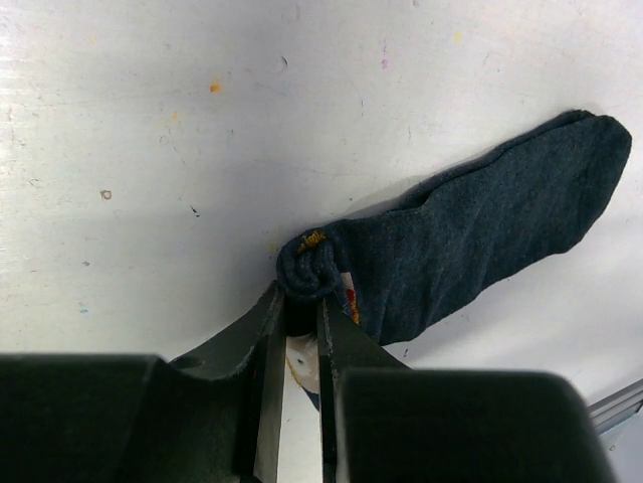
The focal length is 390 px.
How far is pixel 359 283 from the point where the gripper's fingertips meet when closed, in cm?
2.6

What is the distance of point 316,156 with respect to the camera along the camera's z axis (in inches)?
5.40

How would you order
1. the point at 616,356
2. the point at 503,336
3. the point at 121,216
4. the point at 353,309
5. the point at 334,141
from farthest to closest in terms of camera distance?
the point at 616,356 > the point at 503,336 > the point at 353,309 > the point at 334,141 > the point at 121,216

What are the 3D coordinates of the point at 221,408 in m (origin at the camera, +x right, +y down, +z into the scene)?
(-0.013, 0.022, 0.052)

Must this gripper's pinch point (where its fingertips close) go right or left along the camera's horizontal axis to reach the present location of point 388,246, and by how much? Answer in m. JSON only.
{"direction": "right", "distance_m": 0.033}

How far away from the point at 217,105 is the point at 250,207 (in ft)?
0.12

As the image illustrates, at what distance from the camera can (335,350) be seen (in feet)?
0.27

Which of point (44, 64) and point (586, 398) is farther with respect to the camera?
point (586, 398)

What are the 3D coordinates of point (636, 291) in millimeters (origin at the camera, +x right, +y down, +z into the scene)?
(281, 42, 345)

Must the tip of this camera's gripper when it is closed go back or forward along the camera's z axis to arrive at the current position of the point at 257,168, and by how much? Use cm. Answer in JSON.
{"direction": "back", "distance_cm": 2.0}

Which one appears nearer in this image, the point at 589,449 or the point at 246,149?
the point at 589,449

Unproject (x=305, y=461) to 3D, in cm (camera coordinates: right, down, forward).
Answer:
(-0.8, 12.6, 22.6)

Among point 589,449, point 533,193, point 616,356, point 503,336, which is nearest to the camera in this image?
point 589,449

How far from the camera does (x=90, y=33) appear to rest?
0.09 m

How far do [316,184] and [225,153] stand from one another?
3.6 cm

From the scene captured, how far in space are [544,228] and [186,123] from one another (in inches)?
7.54

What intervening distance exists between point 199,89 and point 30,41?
0.04 m

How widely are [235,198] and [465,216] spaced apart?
10.3 cm

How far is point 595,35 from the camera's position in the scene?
17.2 centimetres

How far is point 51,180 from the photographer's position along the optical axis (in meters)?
0.10

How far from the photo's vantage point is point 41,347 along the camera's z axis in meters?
0.12

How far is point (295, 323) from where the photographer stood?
5.75 inches

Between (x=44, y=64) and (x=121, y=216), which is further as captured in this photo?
(x=121, y=216)

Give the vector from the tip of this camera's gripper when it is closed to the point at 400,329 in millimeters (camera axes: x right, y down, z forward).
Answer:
(44, 23, 37)

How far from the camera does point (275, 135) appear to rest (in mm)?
127

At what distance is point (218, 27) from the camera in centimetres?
10.5

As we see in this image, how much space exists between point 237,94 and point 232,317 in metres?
0.08
